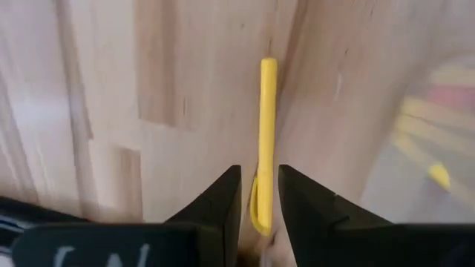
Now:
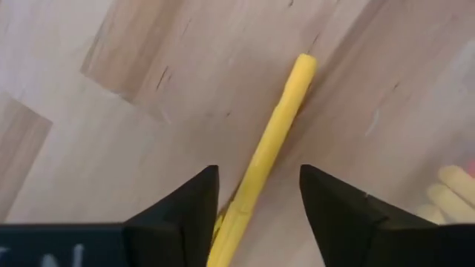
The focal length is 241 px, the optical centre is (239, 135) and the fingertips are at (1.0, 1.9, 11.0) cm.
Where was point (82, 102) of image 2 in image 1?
[148, 135]
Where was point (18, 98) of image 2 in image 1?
[117, 144]
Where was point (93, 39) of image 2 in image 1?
[137, 97]
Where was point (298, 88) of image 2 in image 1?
[270, 88]
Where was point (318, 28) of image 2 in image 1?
[268, 35]
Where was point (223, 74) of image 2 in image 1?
[218, 90]
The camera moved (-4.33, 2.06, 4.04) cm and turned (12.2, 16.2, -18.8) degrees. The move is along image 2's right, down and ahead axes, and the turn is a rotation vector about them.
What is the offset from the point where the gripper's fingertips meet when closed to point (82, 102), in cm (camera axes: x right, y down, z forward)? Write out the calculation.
Same point in image 1: (148, 135)
Lens distortion: small
Corrected for the turn = (148, 135) rotated by (-12.2, -16.2, 18.8) degrees = (55, 143)
Shift in y = 143 - 102 = 41 px
Pixels from centre = 143 - 135 = 8 px
Depth = (focal length * move down - pixels from centre * move ahead) / shift = (241 * 2.06 - 8 * 4.04) / 41 = (496.46 - 32.32) / 41 = 464.14 / 41 = 11.3 cm
Right of the camera = (x - centre x) * depth / focal length = (82 - 239) * 11.3 / 241 = -7.4 cm
Down from the camera = (y - centre y) * depth / focal length = (102 - 135) * 11.3 / 241 = -1.5 cm
Offset = (right, down, depth) - fingertips = (-7.4, -1.5, 11.3) - (1.0, 1.9, 11.0) = (-8.4, -3.4, 0.3) cm
Between the fingers? no
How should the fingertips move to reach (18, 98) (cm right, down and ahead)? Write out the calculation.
Same point in image 1: (117, 144)
Lens distortion: small
Corrected for the turn = (117, 144) rotated by (-12.2, -16.2, 18.8) degrees = (8, 141)
Shift in y = 141 - 98 = 43 px
Pixels from centre = 141 - 135 = 6 px
Depth = (focal length * move down - pixels from centre * move ahead) / shift = (241 * 2.06 - 6 * 4.04) / 43 = (496.46 - 24.24) / 43 = 472.22 / 43 = 11.0 cm
Right of the camera = (x - centre x) * depth / focal length = (18 - 239) * 11.0 / 241 = -10.1 cm
Down from the camera = (y - centre y) * depth / focal length = (98 - 135) * 11.0 / 241 = -1.7 cm
Offset = (right, down, depth) - fingertips = (-10.1, -1.7, 11.0) - (1.0, 1.9, 11.0) = (-11.1, -3.6, 0.0) cm
Between the fingers? no
